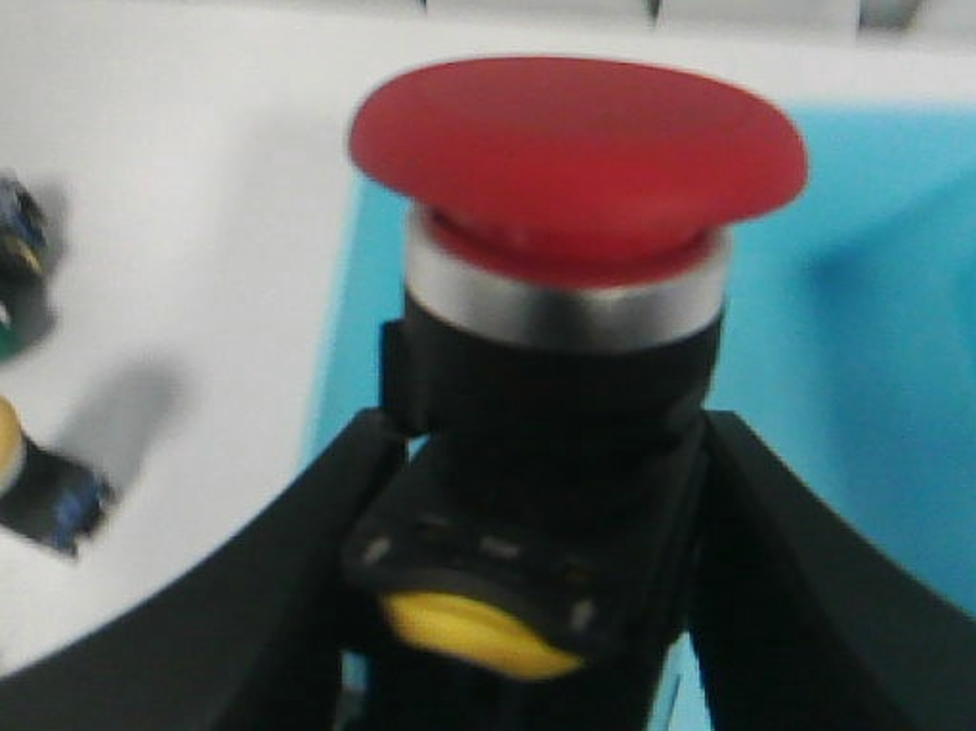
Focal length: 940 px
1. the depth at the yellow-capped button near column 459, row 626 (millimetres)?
approx. 78mm
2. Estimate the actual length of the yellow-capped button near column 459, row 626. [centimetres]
approx. 1.8cm
